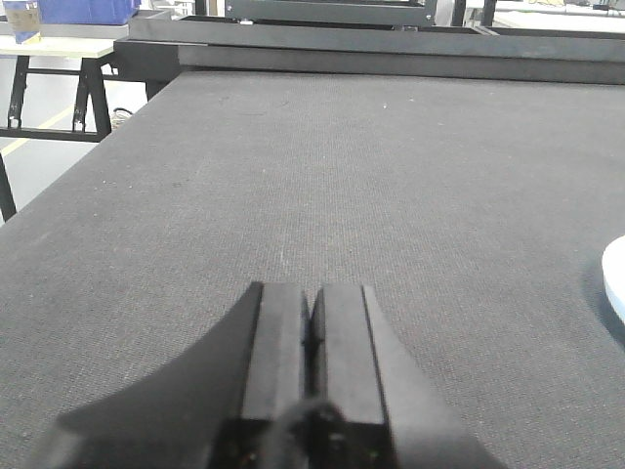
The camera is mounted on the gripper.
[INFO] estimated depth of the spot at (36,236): 38.0 centimeters
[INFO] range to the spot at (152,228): 40.4 centimeters
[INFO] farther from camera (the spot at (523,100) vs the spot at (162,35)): the spot at (162,35)
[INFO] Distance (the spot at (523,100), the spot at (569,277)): 54.8 centimeters
